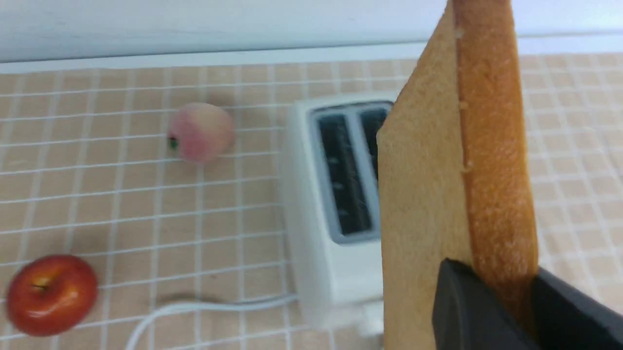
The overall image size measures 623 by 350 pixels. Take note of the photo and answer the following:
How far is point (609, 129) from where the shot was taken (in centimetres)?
65.8

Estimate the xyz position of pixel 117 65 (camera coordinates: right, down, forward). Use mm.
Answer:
(-270, -158, 604)

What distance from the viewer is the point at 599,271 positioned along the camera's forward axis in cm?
54.4

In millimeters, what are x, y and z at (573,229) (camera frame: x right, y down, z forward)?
(332, 63, 567)

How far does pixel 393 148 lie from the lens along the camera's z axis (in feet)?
0.580

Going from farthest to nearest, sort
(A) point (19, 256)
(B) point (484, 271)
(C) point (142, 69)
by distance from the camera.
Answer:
(C) point (142, 69) → (A) point (19, 256) → (B) point (484, 271)

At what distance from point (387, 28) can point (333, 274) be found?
0.447 meters

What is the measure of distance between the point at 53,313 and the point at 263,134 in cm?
31.1

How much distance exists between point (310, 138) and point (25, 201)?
0.346 meters

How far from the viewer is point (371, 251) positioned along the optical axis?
14.27 inches

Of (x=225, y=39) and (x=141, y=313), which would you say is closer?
(x=141, y=313)

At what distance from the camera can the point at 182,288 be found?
488mm

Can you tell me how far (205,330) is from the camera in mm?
475

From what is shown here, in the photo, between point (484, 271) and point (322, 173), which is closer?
point (484, 271)

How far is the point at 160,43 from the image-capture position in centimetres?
62.5

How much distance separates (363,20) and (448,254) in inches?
23.21

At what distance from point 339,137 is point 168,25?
34.2 cm

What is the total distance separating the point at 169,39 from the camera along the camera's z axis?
621mm

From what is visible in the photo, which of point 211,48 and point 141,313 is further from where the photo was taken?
point 211,48

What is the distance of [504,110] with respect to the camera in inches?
3.94

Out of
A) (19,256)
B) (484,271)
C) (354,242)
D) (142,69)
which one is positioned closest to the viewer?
(484,271)

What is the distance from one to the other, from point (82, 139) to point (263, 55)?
26.9cm

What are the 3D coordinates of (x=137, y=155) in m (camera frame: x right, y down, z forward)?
(-0.220, -0.032, 0.549)
